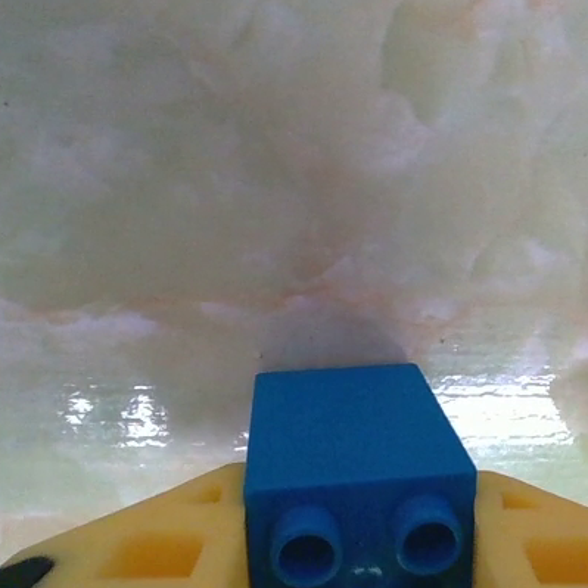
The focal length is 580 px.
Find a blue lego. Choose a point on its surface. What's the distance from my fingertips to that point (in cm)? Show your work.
Where the fingertips would meet: pixel (361, 466), depth ≈ 9.5 cm
Blue lego: pixel (360, 484), depth ≈ 7.6 cm
Forward = object depth - fingertip depth = 7.6 - 9.5 = -1.9 cm
Right of the fingertips ≈ 0.0 cm
Down from the fingertips ≈ -0.4 cm
Straight-line distance = √(forward² + right² + down²) = √((-1.9)² + 0.0² + (-0.4)²) = 1.9 cm
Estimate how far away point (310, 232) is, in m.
0.108
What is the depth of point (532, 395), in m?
0.124
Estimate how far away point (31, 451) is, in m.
0.110
